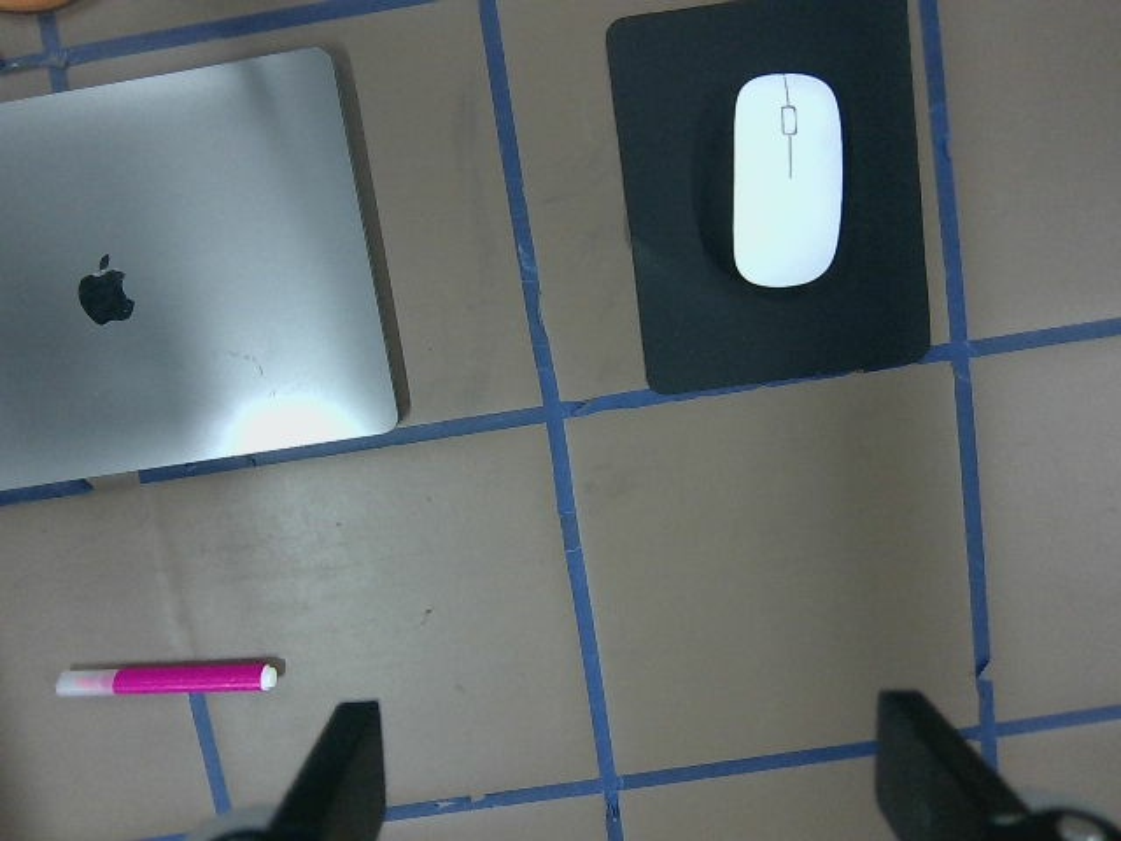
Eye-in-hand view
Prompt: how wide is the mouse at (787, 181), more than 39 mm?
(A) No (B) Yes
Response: B

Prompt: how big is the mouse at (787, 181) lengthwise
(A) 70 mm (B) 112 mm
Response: B

